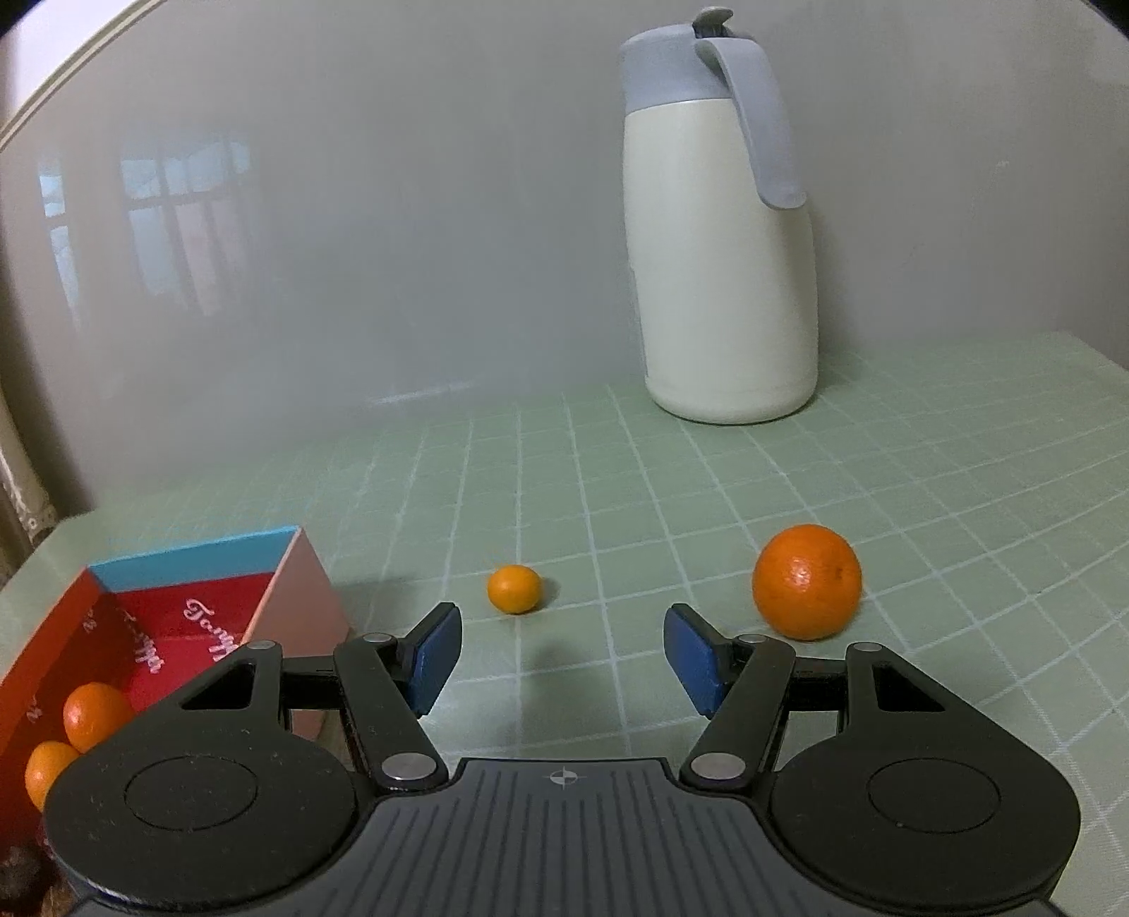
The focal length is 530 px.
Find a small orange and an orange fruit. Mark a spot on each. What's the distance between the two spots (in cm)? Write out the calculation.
Small orange: at (515, 587), depth ≈ 21.7 cm
Orange fruit: at (805, 574), depth ≈ 16.8 cm
Gap across the image ≈ 10.4 cm
Depth gap = 21.7 - 16.8 = 4.9 cm
Total distance = √(gap across the image² + depth gap²) = √(10.4² + 4.9²) = 11.5 cm
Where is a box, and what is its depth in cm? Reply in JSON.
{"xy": [142, 622], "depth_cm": 22.6}
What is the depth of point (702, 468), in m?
0.301
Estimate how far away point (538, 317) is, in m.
0.423
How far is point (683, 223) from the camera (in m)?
0.276
